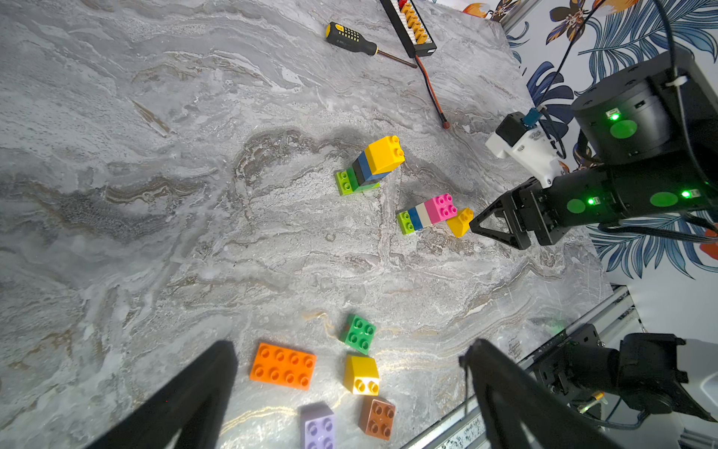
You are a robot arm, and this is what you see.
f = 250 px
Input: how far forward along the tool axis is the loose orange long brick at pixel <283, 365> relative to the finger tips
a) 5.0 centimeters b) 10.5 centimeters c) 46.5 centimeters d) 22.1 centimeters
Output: b) 10.5 centimeters
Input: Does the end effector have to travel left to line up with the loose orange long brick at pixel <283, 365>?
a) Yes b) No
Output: a) Yes
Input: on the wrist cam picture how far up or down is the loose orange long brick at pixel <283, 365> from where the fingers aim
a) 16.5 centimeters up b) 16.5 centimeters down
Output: b) 16.5 centimeters down
